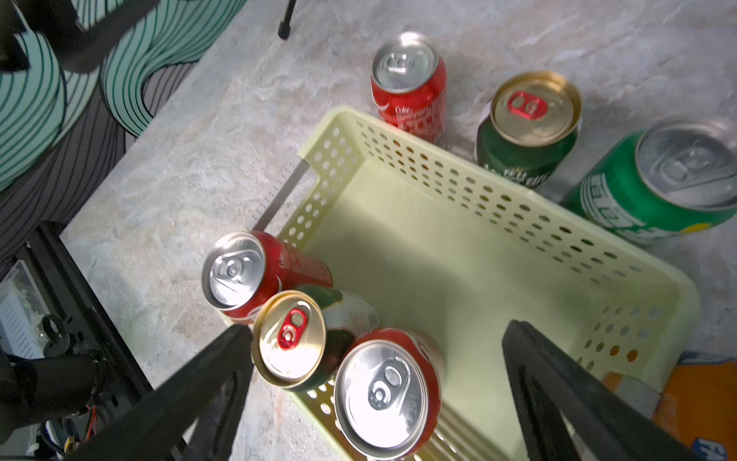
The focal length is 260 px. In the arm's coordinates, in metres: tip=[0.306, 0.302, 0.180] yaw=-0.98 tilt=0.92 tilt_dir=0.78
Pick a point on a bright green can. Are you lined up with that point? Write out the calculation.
Bright green can: pixel (678, 171)
Spot straight below the gripper: (398, 369)
Gap right in the image ≈ 0.163 m
Gap up in the image ≈ 0.096 m
Image right, in the arm's axes = (cos(yaw), sin(yaw)) = (cos(-0.98), sin(-0.98)) = (0.557, -0.830)
Image up, in the arm's axes = (-sin(yaw), cos(yaw)) = (0.830, 0.557)
Move = gap right × image right + gap up × image up = 0.163 × (0.557, -0.830) + 0.096 × (0.830, 0.557) = (0.170, -0.082) m
Goal = tip + move = (0.306, 0.302) + (0.170, -0.082) = (0.476, 0.220) m
Distance to move = √(0.170² + (-0.082)²) = 0.189 m
Lined up (within 0.02 m)? 0.189 ≥ 0.02, so no
